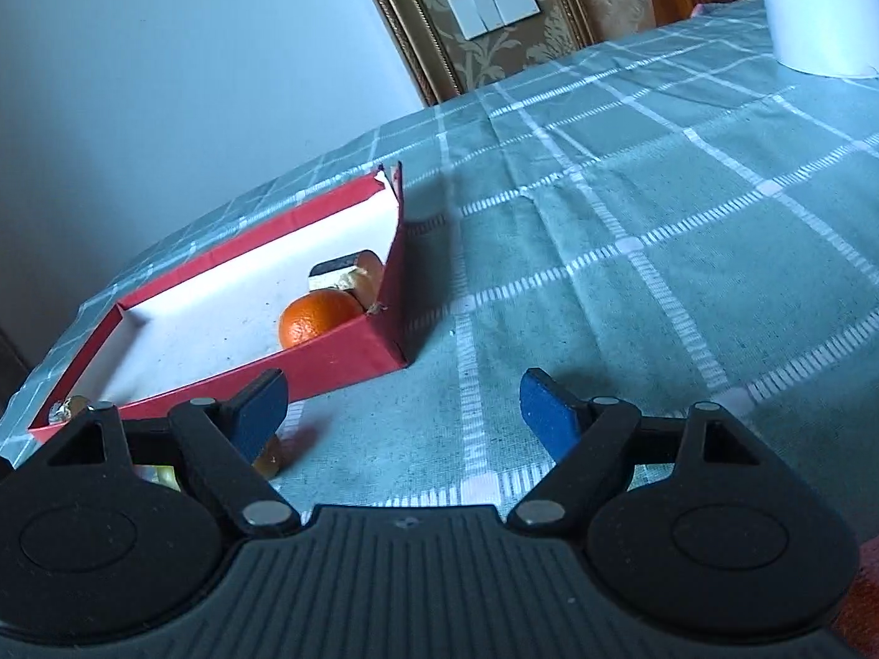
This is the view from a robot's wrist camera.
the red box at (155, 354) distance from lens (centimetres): 34.4
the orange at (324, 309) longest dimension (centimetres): 4.0
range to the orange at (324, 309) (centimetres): 21.2
